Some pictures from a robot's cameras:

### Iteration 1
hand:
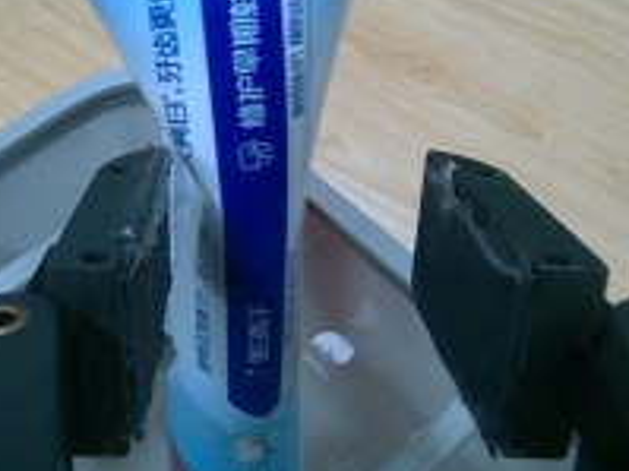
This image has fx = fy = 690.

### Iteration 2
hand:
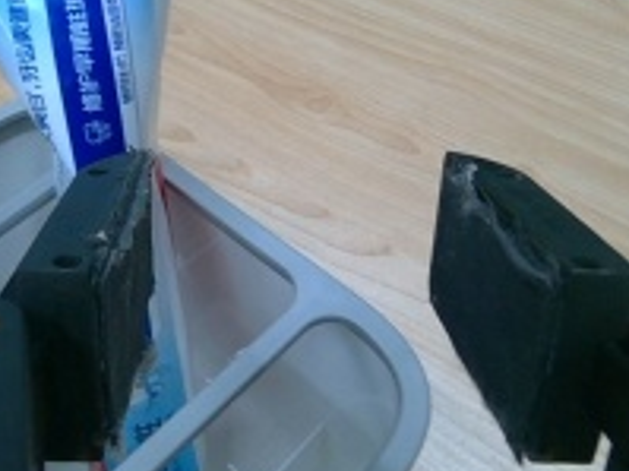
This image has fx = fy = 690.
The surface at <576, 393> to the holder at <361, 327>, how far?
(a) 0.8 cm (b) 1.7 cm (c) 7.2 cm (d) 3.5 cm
c
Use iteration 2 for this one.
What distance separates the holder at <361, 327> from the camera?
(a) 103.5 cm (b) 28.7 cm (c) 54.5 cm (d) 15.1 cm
d
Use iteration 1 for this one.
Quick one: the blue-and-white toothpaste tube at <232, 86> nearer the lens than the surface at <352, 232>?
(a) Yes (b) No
a
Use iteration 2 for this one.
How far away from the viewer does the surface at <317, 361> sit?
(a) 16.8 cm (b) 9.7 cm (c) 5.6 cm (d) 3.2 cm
a
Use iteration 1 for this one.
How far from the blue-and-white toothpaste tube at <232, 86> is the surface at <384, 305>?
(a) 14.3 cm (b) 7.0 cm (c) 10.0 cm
b
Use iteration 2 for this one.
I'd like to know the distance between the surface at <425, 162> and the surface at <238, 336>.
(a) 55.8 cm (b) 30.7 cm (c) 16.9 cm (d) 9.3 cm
c
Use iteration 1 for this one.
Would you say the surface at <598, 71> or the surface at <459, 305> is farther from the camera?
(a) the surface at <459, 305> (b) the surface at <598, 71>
b
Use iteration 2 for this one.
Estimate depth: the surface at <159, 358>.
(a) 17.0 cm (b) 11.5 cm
a
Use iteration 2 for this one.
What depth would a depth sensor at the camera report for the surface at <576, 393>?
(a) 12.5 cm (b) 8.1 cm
b
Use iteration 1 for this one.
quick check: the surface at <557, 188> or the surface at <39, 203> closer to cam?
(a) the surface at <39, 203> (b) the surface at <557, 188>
a
